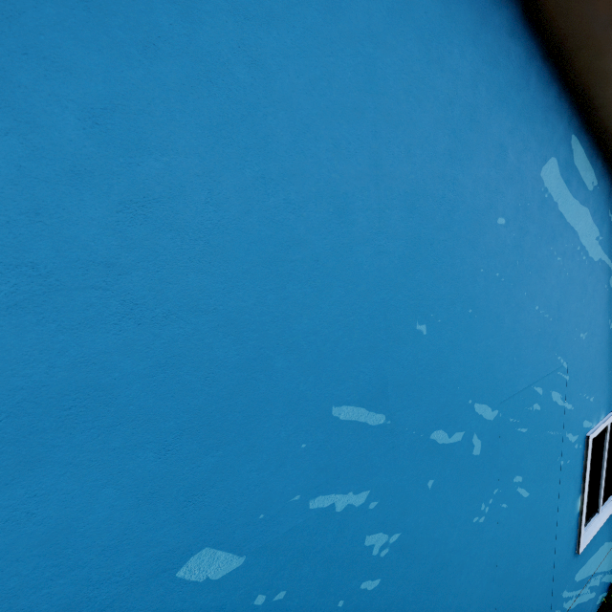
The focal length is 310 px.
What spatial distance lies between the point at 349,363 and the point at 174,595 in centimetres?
106

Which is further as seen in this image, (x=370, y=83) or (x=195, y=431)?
(x=370, y=83)

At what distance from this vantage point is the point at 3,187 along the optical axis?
75 centimetres

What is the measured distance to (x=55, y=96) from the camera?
778 millimetres

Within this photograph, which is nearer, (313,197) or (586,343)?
(313,197)

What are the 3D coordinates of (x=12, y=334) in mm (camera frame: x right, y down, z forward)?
(-760, 73, 793)

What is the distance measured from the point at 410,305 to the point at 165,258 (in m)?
1.12

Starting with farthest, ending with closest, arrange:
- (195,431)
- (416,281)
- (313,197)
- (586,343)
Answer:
1. (586,343)
2. (416,281)
3. (313,197)
4. (195,431)

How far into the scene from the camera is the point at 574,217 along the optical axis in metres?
2.28

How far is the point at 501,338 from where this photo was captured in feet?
6.48

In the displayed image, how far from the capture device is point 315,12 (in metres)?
1.09

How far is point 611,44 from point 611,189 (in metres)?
1.27

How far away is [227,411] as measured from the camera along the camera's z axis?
1.11m

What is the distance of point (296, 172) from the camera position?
1131 mm

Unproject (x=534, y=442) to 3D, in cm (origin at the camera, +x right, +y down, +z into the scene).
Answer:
(179, 107, 241)

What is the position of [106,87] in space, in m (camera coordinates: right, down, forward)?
(-0.54, -0.59, 0.83)

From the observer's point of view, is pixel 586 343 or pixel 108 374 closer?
pixel 108 374

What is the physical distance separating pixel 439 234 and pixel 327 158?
73 centimetres

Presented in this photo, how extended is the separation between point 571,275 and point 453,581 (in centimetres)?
236

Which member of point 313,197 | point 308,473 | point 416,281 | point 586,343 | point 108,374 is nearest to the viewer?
point 108,374

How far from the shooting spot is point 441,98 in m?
1.45

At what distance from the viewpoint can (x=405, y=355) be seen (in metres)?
1.55

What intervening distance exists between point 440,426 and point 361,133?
1.59 m
